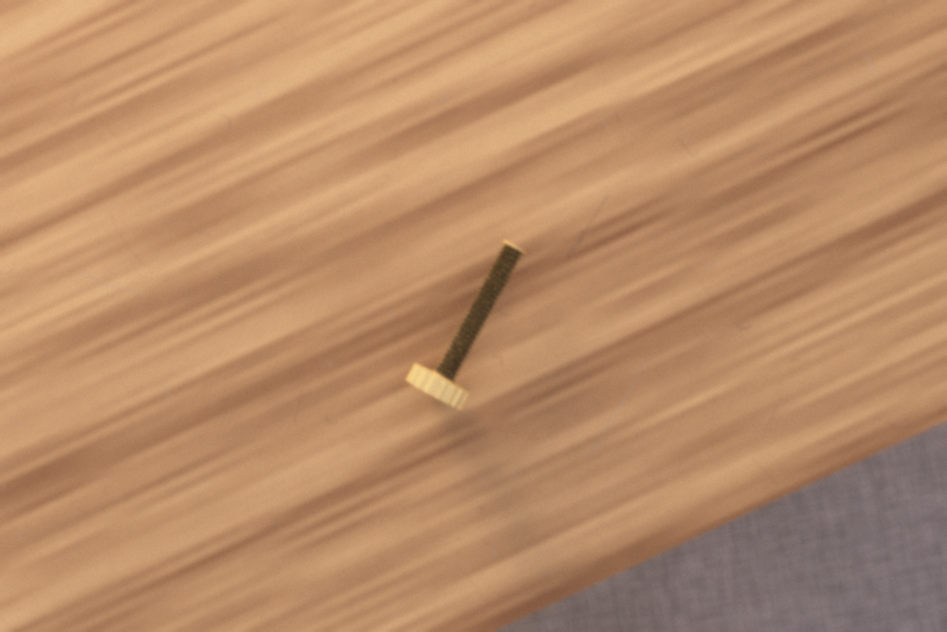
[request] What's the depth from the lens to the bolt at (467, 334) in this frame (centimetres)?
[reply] 27.6 cm
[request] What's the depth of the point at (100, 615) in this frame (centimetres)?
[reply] 28.3 cm
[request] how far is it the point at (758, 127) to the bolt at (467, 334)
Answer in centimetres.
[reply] 6.8 cm
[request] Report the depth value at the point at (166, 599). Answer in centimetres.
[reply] 28.3 cm
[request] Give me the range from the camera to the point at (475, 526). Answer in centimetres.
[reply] 28.3 cm
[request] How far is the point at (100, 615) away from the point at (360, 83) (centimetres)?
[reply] 11.2 cm
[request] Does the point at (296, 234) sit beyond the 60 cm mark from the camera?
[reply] no
